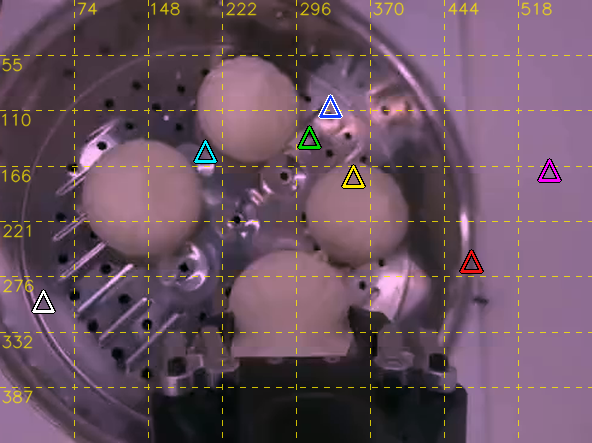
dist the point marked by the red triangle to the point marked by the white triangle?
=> Roughly 26.4 cm
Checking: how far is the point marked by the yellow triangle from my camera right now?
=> Roughly 28.0 cm
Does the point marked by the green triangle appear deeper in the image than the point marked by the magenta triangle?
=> No
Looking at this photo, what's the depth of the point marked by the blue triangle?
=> Roughly 31.5 cm
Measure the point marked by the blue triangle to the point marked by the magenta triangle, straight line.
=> Roughly 27.9 cm
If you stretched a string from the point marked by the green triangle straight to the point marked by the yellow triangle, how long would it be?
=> Roughly 5.7 cm
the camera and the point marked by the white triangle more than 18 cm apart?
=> Yes
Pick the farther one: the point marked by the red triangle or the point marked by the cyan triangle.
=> The point marked by the cyan triangle
